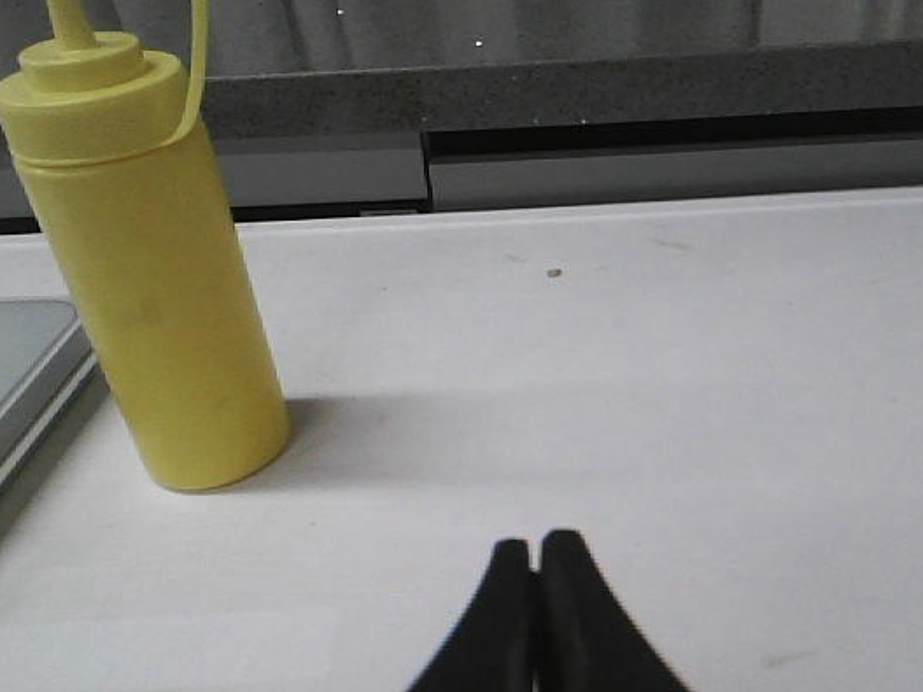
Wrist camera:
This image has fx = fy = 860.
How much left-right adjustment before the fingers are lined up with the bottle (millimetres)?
left: 136 millimeters
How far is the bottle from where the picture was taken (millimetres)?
~294 millimeters
